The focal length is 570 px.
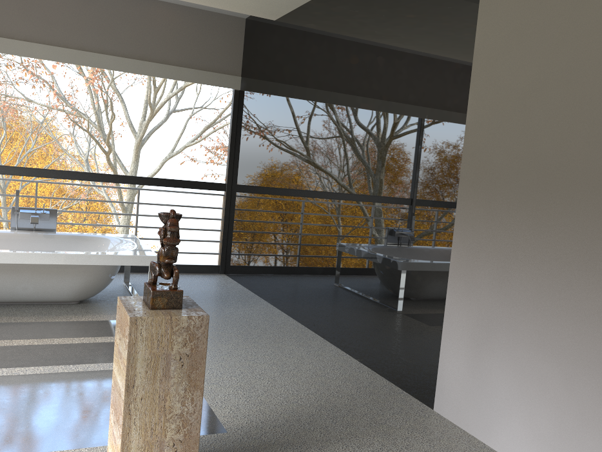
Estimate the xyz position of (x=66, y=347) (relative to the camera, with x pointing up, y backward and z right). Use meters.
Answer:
(-0.79, -3.71, -1.52)

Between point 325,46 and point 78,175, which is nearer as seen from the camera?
point 325,46

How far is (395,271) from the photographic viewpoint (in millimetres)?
3639

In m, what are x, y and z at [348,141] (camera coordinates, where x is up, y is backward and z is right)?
(0.63, -4.27, 0.35)

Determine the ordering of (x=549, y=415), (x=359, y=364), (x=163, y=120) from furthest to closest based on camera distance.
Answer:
(x=163, y=120), (x=359, y=364), (x=549, y=415)

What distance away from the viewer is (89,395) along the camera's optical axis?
9.84 feet

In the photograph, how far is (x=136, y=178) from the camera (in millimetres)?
6311

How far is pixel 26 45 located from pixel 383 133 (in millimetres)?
3955

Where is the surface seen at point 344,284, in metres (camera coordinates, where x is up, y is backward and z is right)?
(-0.43, -4.22, 0.32)

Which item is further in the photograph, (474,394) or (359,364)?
(359,364)

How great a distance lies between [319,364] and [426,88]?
191 cm

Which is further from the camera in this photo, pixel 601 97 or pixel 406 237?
pixel 406 237

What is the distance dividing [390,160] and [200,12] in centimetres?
368

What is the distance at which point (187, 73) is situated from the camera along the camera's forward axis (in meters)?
6.37

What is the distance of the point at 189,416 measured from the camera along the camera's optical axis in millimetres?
2136

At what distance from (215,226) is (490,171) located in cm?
611

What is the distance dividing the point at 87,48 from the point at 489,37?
14.6 feet

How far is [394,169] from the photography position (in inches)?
146

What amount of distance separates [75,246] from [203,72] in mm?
2426

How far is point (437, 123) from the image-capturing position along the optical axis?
10.9 feet

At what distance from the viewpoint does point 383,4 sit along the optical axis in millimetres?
3910

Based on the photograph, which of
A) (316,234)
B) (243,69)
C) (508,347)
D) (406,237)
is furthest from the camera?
(243,69)

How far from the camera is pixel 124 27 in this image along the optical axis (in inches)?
238
